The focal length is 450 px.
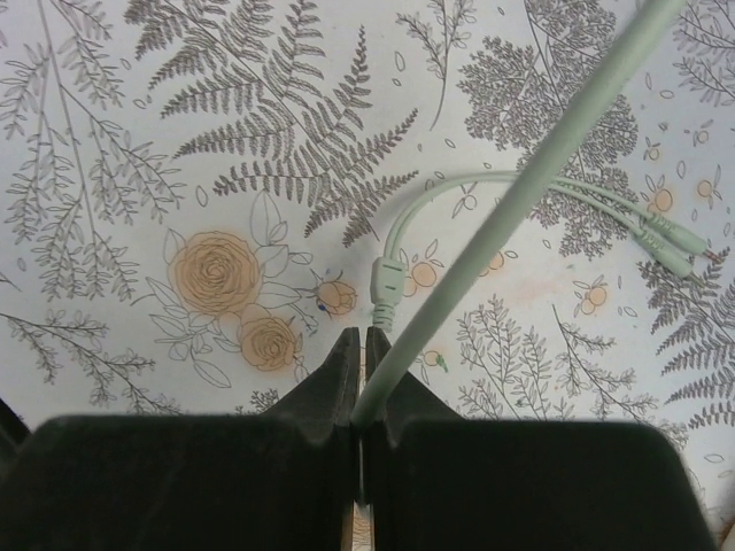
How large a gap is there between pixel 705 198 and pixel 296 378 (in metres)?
0.23

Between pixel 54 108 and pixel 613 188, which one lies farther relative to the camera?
pixel 613 188

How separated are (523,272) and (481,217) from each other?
0.04 meters

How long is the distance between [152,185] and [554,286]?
0.20 m

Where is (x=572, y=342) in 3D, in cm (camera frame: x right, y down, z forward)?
(10.8, 3.3, 23.8)

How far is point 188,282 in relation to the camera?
20.8cm

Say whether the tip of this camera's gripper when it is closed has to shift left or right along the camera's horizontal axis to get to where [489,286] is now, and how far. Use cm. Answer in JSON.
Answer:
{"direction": "right", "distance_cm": 6.3}

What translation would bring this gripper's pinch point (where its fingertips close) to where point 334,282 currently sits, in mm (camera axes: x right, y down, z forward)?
(-15, -18, 68)

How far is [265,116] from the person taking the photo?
0.662 feet

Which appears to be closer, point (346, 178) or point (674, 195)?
point (346, 178)

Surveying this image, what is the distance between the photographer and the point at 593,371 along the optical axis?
0.794ft

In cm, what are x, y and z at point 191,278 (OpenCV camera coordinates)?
(-8.2, -0.1, 20.8)

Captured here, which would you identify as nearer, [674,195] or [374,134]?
[374,134]

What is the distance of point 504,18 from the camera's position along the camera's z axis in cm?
20.9

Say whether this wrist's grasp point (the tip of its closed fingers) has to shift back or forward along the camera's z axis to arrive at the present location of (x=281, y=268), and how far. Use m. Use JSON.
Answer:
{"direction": "forward", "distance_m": 0.063}

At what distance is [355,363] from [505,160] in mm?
151

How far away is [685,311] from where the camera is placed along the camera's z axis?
0.801ft

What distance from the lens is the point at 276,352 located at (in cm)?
21.8

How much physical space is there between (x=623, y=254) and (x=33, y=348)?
0.954 ft

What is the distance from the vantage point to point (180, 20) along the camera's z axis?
0.628 ft

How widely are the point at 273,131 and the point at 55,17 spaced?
0.322 feet

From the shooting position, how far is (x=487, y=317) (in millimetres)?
230

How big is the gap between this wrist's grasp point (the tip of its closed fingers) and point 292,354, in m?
0.08

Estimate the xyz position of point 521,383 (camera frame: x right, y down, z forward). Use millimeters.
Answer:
(81, 55, 238)

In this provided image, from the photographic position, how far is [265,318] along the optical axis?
0.21 metres
